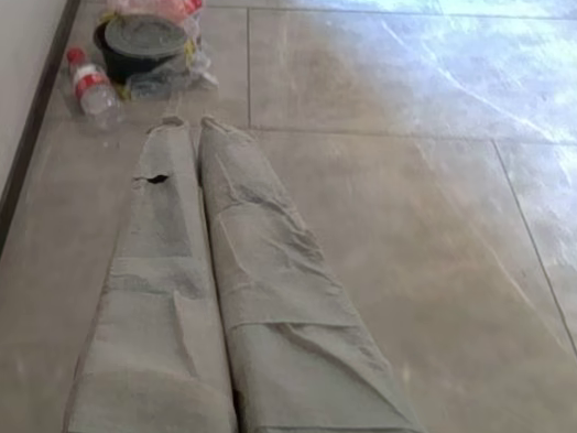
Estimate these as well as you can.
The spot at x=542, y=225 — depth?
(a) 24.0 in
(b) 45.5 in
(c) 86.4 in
b
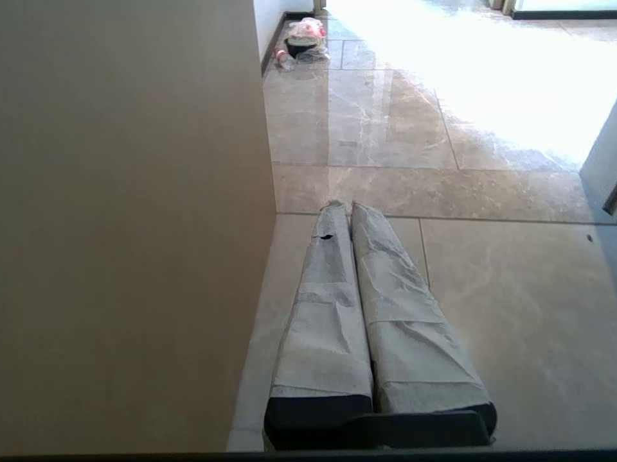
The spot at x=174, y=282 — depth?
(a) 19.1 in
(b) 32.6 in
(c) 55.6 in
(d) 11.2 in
a
